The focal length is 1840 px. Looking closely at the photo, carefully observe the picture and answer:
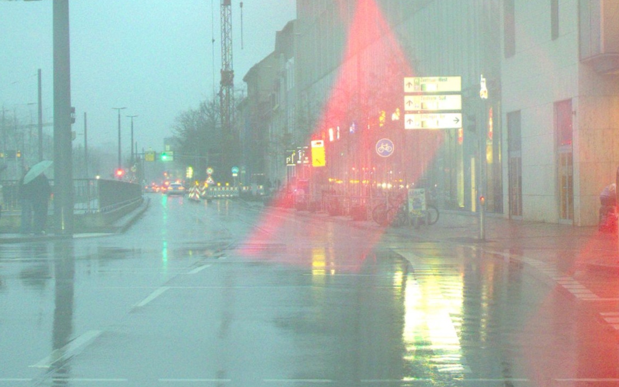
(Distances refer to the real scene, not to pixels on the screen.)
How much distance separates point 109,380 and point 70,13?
33428mm

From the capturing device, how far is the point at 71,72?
149 feet

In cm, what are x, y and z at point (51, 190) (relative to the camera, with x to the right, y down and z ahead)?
(-623, -8, 4443)

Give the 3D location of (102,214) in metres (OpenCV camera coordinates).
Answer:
(-5.92, 0.60, 52.48)

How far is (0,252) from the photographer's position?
39542 mm

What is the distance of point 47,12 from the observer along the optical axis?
39606 mm

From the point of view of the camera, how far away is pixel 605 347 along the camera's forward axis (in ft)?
168

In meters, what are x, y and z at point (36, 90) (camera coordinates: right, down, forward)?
(-5.89, -2.23, 39.70)

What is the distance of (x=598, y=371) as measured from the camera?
51.1m

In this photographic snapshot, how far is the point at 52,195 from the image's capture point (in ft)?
146

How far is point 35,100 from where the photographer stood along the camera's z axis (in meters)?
39.7

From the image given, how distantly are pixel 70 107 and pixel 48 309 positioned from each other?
7.41 m

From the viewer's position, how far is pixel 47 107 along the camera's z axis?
3956 centimetres

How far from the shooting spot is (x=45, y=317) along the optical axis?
39.6m

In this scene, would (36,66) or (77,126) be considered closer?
(36,66)

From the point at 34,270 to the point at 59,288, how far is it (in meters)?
4.86

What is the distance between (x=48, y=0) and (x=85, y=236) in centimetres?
633

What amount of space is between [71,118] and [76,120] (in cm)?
12

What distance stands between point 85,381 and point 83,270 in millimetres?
32661
